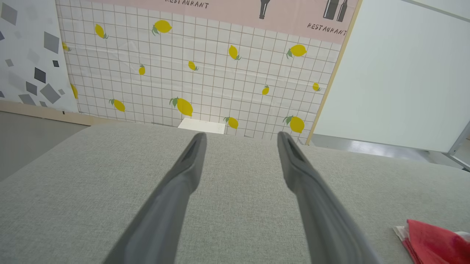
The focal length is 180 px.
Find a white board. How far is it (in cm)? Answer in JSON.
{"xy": [397, 103], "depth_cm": 106.5}
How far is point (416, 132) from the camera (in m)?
1.147
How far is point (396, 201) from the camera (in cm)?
29.4
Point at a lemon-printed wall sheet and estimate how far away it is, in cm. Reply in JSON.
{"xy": [175, 66], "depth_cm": 81.9}
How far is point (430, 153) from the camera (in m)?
1.269
